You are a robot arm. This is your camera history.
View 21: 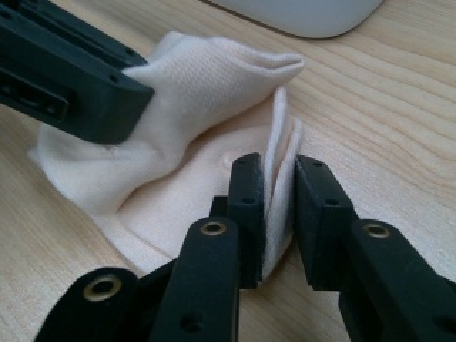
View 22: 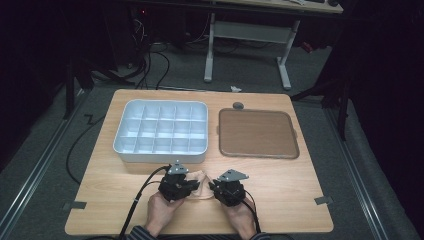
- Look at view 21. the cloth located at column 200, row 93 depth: 86 mm
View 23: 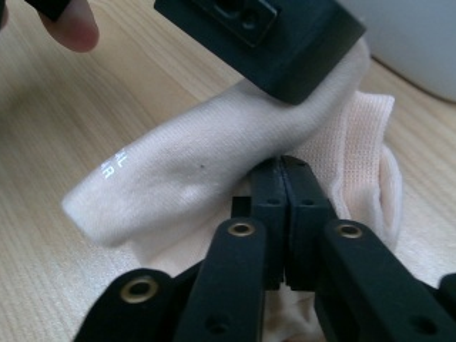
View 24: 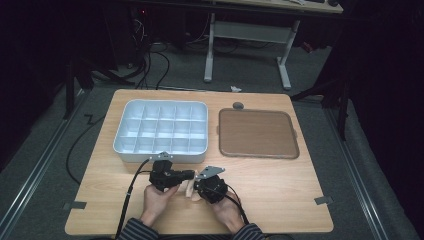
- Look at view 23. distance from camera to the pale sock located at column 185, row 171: 82 mm
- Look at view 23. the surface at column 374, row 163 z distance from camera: 98 mm
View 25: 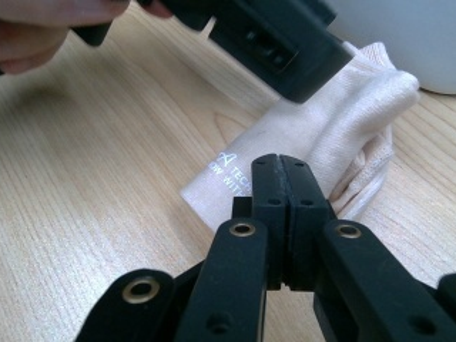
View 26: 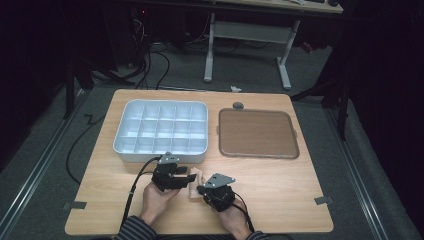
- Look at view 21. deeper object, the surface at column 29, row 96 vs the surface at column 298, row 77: the surface at column 298, row 77
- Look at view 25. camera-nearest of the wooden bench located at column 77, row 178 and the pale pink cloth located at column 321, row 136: the pale pink cloth
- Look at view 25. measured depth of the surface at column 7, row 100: 173 mm
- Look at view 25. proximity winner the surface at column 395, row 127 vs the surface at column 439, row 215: the surface at column 439, row 215
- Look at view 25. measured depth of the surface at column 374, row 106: 95 mm
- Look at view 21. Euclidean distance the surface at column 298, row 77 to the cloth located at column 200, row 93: 73 mm
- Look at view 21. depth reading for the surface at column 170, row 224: 100 mm
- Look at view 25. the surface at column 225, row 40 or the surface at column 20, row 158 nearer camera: the surface at column 225, row 40
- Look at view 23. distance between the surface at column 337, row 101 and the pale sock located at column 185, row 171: 43 mm
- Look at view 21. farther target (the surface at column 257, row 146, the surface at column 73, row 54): the surface at column 257, row 146
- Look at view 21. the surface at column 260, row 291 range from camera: 99 mm
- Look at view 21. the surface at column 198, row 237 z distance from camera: 65 mm
